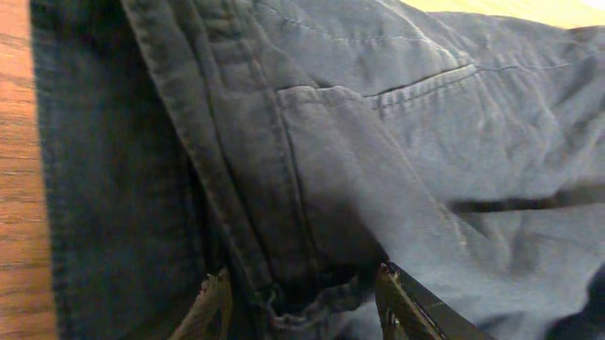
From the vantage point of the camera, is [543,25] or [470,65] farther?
[543,25]

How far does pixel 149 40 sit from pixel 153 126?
0.092 feet

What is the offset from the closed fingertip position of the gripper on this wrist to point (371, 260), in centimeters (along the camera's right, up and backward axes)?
(2.2, 0.5, -0.2)

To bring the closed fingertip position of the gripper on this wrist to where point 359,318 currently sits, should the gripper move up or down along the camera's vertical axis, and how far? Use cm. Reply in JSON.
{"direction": "down", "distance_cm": 2.0}

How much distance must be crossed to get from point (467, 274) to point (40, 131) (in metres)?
0.15

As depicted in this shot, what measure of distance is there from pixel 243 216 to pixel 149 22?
0.06 metres

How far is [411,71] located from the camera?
137 mm

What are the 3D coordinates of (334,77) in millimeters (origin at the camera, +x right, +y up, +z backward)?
(12, 38, -124)

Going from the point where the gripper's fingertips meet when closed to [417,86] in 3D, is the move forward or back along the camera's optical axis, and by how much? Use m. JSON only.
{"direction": "forward", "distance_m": 0.041}

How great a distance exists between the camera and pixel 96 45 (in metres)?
0.10

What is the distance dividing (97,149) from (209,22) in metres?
0.05

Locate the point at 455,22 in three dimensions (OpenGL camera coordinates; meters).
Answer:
(0.092, 0.091, -0.185)

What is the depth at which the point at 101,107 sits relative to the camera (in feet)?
0.32

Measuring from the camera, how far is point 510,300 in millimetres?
125

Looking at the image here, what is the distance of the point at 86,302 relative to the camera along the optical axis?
0.284 ft

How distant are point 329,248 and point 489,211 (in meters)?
0.10

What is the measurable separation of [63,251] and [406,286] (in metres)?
0.10

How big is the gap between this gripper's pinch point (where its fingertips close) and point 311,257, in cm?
1.0

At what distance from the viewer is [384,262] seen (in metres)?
0.10

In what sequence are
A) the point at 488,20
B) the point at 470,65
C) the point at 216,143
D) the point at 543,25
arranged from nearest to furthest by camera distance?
the point at 216,143
the point at 470,65
the point at 488,20
the point at 543,25

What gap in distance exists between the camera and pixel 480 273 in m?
0.11

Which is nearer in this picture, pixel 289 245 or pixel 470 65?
pixel 289 245

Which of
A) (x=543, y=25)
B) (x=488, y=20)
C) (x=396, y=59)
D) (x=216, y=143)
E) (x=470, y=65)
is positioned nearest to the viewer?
(x=216, y=143)

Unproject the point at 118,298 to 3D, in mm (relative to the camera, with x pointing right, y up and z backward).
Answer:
(-55, -38, -90)

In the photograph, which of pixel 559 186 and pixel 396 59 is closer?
pixel 396 59

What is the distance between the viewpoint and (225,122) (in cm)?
8.6

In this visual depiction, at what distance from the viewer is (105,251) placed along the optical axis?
9.2cm
